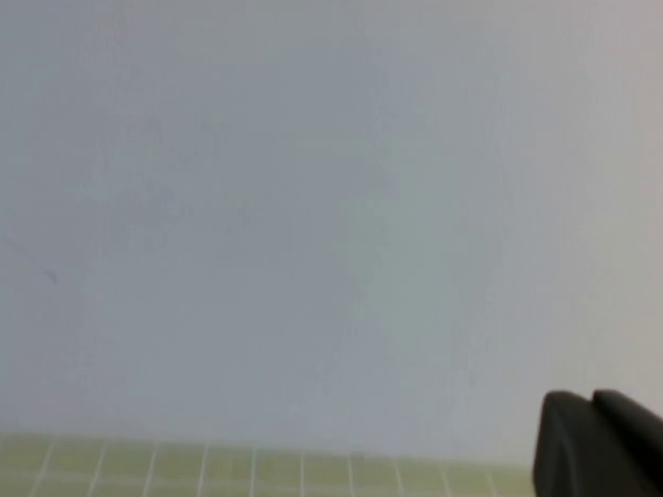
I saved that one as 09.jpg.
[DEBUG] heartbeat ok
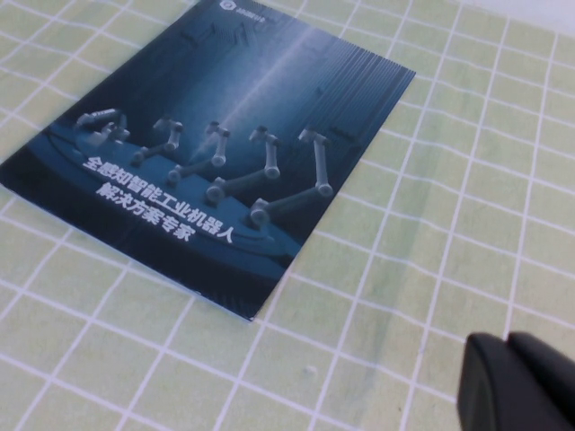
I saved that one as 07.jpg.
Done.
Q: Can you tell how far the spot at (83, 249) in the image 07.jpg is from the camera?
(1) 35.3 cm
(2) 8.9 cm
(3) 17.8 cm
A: 1
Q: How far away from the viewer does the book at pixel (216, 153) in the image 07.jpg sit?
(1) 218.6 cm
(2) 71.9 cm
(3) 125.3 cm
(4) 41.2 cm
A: 4
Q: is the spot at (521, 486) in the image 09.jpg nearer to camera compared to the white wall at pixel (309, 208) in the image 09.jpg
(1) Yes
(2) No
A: 2
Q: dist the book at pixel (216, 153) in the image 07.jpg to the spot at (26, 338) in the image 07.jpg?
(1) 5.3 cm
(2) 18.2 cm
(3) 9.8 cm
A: 2
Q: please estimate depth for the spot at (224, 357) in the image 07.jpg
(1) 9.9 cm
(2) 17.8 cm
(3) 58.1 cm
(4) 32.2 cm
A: 4
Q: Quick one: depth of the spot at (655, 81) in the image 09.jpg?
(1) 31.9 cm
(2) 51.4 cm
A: 2
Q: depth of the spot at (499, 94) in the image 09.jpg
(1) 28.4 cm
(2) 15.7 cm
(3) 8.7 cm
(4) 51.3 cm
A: 4
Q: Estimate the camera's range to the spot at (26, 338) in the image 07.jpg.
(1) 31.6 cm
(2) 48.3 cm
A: 1
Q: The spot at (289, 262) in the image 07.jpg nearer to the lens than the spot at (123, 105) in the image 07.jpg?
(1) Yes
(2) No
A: 1
